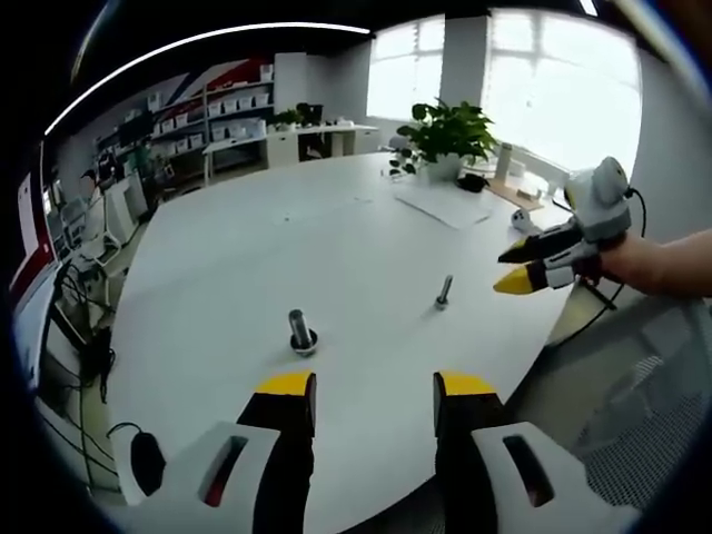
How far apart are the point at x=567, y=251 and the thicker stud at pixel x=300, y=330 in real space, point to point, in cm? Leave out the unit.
30.9

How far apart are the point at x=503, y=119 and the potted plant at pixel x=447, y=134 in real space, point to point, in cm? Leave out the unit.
213.0

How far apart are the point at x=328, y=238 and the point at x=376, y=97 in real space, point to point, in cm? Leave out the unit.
430.2

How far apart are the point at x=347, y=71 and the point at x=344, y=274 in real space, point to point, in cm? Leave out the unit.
542.0

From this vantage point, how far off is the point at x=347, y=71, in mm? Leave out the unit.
3705

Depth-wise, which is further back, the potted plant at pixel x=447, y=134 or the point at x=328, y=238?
potted plant at pixel x=447, y=134

